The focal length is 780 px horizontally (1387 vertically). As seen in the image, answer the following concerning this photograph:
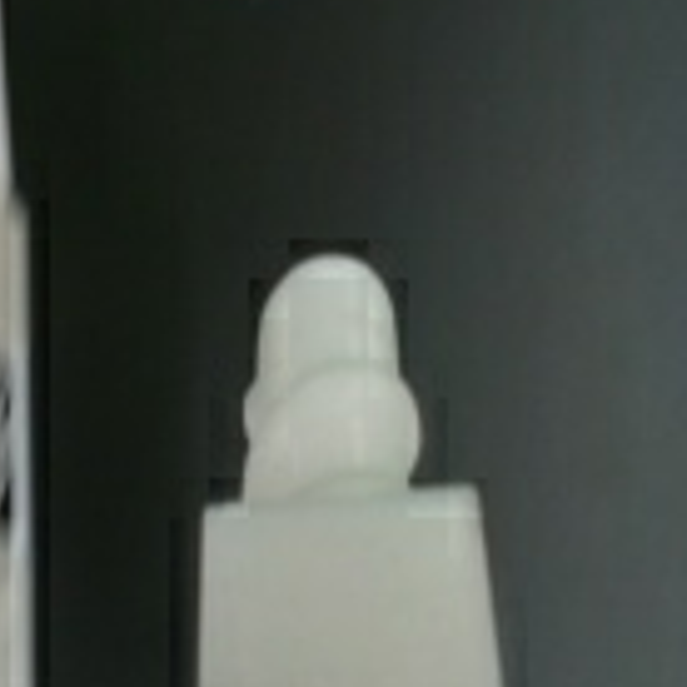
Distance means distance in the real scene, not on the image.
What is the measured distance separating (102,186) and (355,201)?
0.06 metres

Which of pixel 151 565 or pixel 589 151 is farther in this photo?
pixel 589 151

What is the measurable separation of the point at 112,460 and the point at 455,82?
0.299ft

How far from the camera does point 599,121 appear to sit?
18.7 centimetres

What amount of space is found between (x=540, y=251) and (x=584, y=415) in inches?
0.90

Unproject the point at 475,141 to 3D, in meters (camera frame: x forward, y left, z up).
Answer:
(0.183, -0.030, 0.026)

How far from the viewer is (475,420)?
0.574 feet

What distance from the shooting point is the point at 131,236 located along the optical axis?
172mm

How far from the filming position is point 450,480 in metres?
0.17

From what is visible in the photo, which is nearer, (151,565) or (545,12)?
(151,565)

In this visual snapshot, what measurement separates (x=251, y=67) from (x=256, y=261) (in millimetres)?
26

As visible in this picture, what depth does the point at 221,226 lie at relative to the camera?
0.17 metres

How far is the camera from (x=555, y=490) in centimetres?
17.5

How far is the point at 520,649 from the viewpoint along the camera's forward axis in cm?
17.0

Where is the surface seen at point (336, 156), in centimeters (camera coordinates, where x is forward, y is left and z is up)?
(17.9, 0.2, 2.4)

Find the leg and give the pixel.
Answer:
(341,589)

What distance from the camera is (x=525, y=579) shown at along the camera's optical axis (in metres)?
0.17
